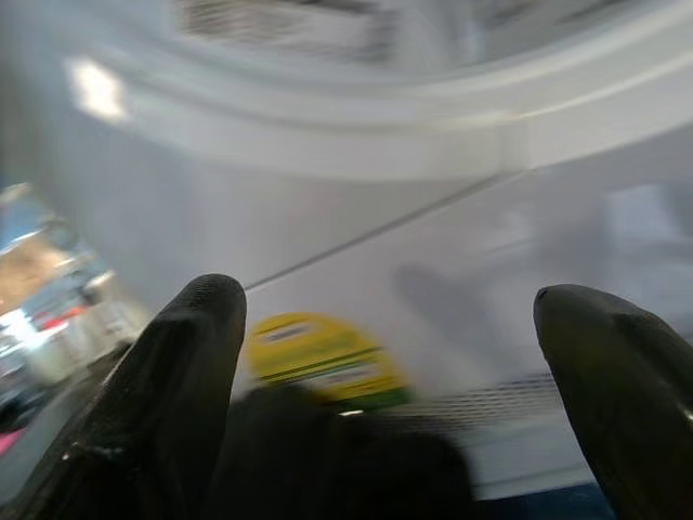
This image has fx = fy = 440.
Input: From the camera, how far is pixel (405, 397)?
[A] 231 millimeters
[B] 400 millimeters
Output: [A] 231 millimeters
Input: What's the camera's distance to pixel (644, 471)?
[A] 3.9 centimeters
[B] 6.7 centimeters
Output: [B] 6.7 centimeters
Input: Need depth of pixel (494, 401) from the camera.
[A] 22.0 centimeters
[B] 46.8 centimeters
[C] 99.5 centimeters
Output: [A] 22.0 centimeters
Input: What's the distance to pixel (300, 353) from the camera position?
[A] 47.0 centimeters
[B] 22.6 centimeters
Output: [B] 22.6 centimeters
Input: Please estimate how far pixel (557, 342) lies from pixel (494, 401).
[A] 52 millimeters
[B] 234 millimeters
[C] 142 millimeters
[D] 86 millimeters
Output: [C] 142 millimeters
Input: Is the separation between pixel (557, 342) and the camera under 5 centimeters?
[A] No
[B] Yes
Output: [A] No
